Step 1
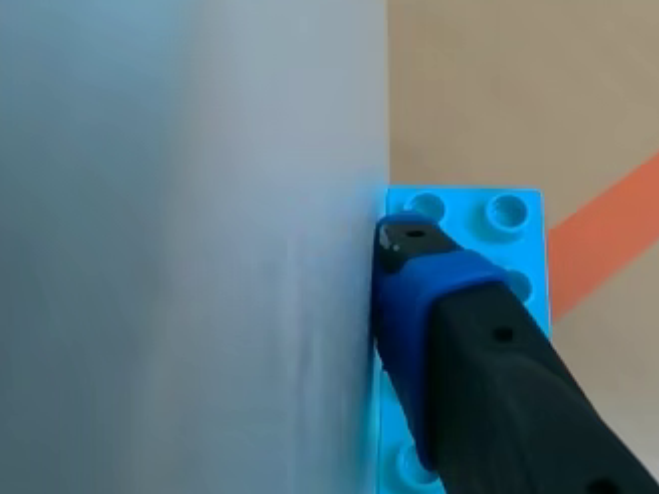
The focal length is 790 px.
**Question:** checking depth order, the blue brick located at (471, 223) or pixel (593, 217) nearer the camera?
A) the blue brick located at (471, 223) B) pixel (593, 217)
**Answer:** A) the blue brick located at (471, 223)

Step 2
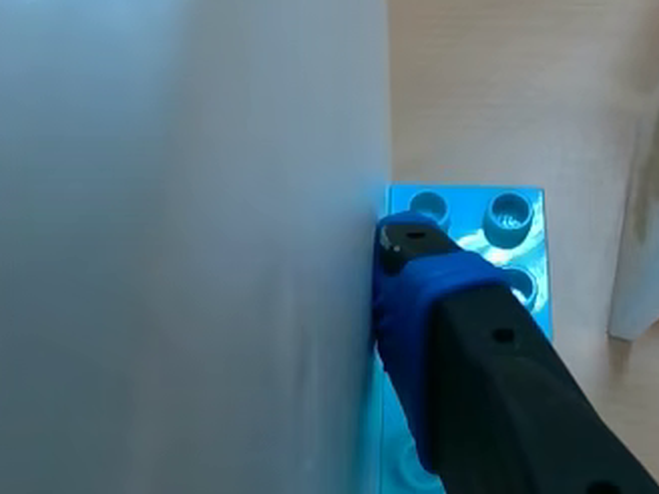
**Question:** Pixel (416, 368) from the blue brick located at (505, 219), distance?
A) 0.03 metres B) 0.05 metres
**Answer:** B) 0.05 metres

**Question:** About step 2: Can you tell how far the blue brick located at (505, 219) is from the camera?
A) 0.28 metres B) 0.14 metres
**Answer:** B) 0.14 metres

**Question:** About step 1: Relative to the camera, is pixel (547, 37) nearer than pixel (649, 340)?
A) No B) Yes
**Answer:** A) No

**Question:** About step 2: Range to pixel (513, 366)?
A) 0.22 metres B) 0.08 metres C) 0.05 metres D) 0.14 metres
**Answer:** B) 0.08 metres

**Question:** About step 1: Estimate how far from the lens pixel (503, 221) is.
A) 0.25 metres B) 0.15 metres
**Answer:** B) 0.15 metres

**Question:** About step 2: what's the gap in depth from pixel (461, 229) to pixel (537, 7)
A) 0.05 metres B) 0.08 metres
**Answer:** A) 0.05 metres

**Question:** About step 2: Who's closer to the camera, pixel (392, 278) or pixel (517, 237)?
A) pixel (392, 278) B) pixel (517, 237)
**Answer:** A) pixel (392, 278)

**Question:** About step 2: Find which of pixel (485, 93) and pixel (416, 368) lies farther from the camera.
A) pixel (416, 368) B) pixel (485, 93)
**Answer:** B) pixel (485, 93)

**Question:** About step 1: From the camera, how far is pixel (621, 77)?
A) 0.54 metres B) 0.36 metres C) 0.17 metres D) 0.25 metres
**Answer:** D) 0.25 metres

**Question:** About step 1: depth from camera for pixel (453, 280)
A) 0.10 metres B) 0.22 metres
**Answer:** A) 0.10 metres

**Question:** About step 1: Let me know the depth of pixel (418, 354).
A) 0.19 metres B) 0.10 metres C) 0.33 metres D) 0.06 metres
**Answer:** B) 0.10 metres

